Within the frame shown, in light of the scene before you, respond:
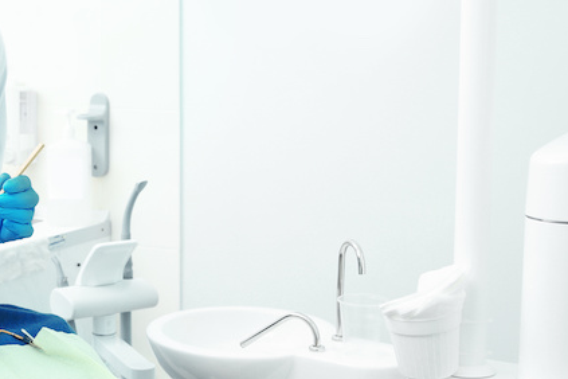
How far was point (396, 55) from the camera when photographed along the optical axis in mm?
1994

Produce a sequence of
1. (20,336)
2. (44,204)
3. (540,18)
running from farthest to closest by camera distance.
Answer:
(44,204)
(540,18)
(20,336)

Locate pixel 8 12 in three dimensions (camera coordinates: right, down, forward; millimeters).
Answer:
(-774, -498, 2377)

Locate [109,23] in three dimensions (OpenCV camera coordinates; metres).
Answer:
(-0.47, -0.44, 2.29)

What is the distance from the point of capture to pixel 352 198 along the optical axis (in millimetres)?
2079

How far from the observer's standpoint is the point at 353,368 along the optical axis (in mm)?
1416

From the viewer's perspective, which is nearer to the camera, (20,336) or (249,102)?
(20,336)

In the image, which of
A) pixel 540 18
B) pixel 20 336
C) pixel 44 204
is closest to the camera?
pixel 20 336

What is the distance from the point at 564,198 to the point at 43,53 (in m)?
1.56

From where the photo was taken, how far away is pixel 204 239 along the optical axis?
226 centimetres

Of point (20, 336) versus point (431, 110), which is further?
point (431, 110)

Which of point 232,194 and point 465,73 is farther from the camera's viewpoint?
point 232,194

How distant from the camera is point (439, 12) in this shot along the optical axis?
195 cm

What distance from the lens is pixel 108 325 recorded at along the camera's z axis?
1598 millimetres

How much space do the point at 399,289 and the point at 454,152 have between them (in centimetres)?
34

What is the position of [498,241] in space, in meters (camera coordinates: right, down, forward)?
(0.46, 0.11, 1.96)

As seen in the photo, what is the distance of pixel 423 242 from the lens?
2027mm

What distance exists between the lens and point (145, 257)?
2.32 m

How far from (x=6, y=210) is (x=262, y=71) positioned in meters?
0.99

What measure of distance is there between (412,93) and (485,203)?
2.04ft

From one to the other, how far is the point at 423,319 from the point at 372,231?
2.45ft

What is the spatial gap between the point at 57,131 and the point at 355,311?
3.85 ft

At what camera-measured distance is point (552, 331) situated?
1.33 meters
